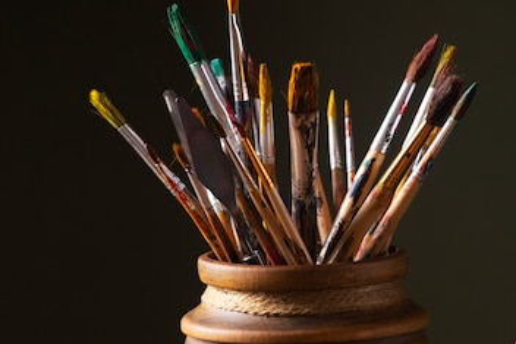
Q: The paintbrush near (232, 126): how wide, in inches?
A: 0.4 inches
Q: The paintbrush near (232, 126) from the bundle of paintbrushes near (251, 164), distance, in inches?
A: 1.1 inches
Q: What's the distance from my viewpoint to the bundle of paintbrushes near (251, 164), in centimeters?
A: 153.3 centimeters
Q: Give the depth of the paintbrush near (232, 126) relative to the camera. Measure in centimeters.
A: 152.5 centimeters
